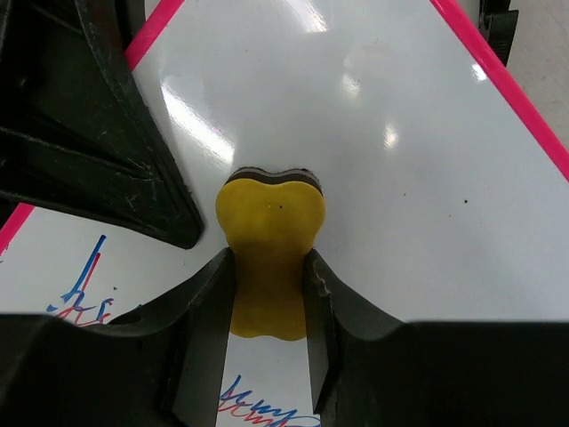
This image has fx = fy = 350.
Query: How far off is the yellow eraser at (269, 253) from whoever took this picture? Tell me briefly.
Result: The yellow eraser at (269, 253) sits about 0.133 meters away.
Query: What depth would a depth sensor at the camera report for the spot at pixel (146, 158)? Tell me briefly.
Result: The camera is 0.129 meters from the spot at pixel (146, 158).
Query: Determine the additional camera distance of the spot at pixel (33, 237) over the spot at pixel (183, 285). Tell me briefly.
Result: Close to 0.050 meters.
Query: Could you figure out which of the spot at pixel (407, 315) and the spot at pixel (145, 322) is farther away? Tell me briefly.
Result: Looks like the spot at pixel (407, 315).
